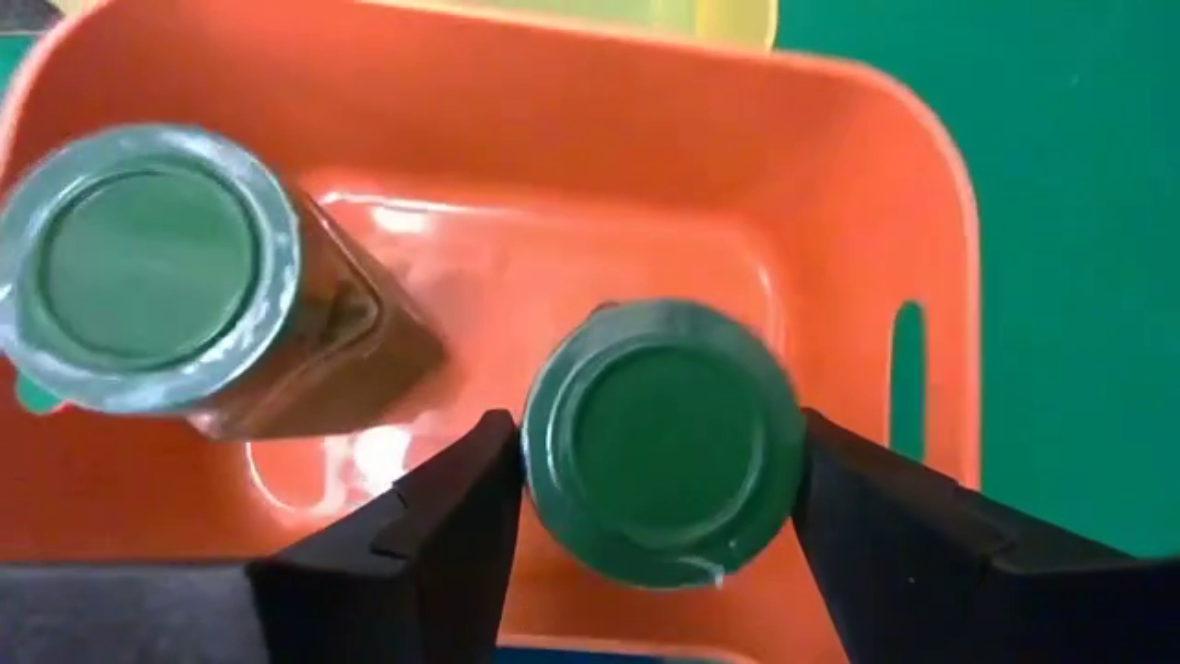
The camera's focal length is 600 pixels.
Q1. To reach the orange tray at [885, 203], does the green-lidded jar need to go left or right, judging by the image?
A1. right

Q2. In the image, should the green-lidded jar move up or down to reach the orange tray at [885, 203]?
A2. up

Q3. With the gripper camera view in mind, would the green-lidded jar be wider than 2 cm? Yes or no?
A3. Yes.

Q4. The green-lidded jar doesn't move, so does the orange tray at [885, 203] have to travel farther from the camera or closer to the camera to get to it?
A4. closer

